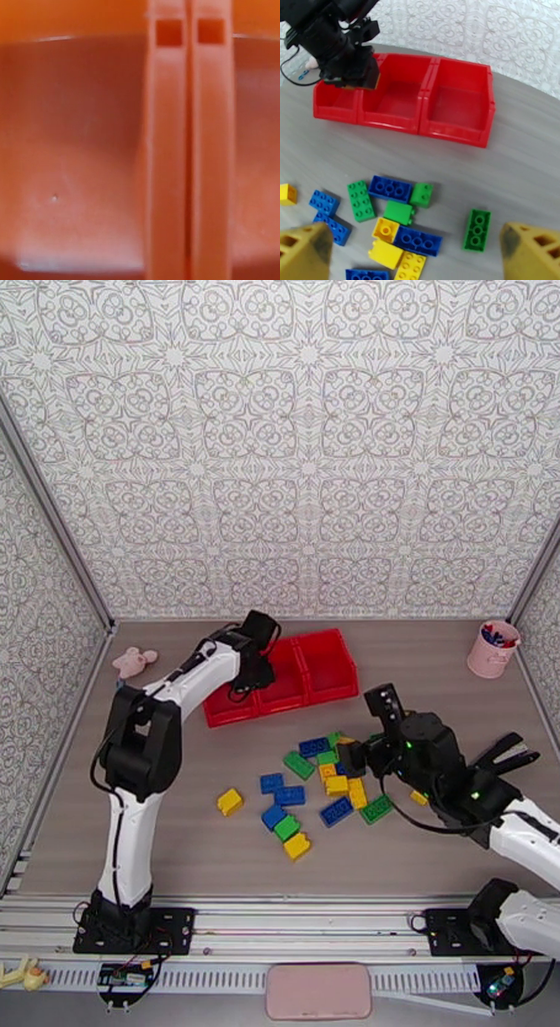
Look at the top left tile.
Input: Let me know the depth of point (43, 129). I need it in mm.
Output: 143 millimeters
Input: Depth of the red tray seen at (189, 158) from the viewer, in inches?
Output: 2.6 inches
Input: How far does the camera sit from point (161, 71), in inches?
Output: 2.6 inches
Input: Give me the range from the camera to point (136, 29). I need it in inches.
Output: 5.2 inches
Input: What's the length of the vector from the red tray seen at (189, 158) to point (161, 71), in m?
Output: 0.020 meters
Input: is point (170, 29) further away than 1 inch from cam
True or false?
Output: true
